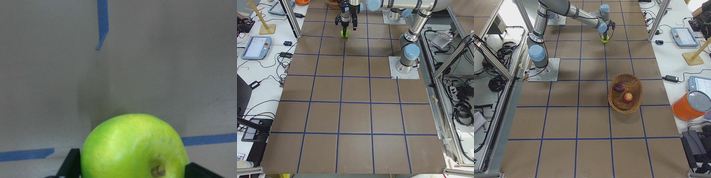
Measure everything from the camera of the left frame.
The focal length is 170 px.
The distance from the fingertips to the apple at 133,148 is 3.9 cm.
